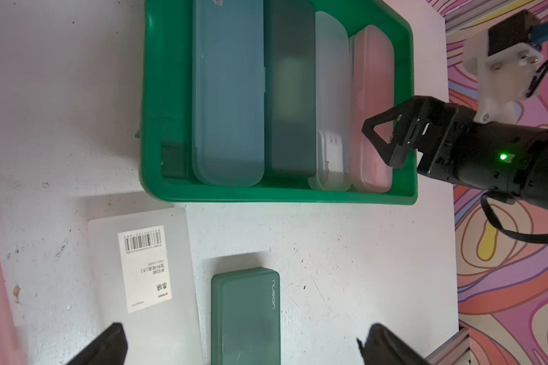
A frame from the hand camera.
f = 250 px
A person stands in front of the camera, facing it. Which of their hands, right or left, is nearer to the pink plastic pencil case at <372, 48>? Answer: left
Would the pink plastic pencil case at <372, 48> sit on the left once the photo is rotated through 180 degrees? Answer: yes
